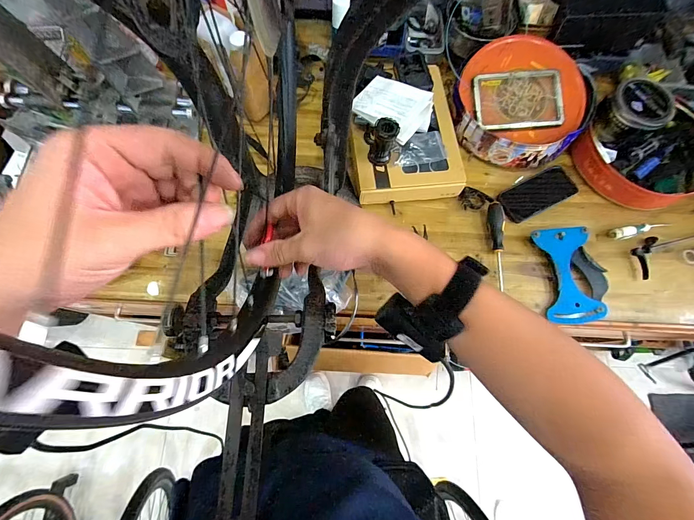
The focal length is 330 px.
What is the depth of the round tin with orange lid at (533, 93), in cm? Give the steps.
Endpoints: (459, 99), (593, 99)
True span ≈ 29.9 cm
Apparent span = 593 − 459 = 134 px
Distance from the camera = focal length × true span ÷ apparent span = 330 × 29.9 ÷ 134 = 73.6 cm
